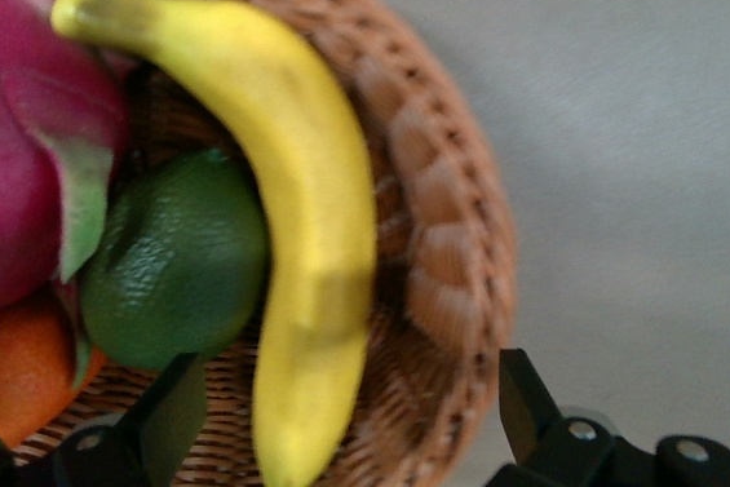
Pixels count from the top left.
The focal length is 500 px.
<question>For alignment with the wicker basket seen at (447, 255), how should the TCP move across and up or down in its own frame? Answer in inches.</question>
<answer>The sideways and vertical offset from the gripper's axis to the wicker basket seen at (447, 255) is 1.3 in to the right and 1.2 in up.</answer>
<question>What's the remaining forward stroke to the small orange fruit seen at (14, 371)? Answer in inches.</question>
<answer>I'd say 0.4 in.</answer>
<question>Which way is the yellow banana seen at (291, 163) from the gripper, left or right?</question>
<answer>The answer is left.</answer>
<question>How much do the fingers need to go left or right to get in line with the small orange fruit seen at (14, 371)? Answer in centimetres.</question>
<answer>Something like 12.0 cm to the left.</answer>
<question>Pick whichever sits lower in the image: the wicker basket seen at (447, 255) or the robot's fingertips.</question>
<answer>In the image, the robot's fingertips appear lower than the wicker basket seen at (447, 255).</answer>
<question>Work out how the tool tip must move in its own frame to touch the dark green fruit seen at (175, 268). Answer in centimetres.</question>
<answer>Move 6.1 cm to the left, 2.8 cm up and 1.1 cm forward.</answer>
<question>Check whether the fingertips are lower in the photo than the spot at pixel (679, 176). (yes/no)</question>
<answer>Yes.</answer>
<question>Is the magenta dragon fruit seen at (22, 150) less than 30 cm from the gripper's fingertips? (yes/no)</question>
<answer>Yes.</answer>
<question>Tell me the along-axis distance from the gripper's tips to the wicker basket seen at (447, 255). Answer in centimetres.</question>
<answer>Around 1.9 cm forward.</answer>
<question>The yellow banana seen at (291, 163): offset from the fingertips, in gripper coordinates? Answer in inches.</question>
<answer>In gripper coordinates, the offset from the fingertips to the yellow banana seen at (291, 163) is 0.8 in to the left, 2.5 in up and 0.6 in forward.</answer>
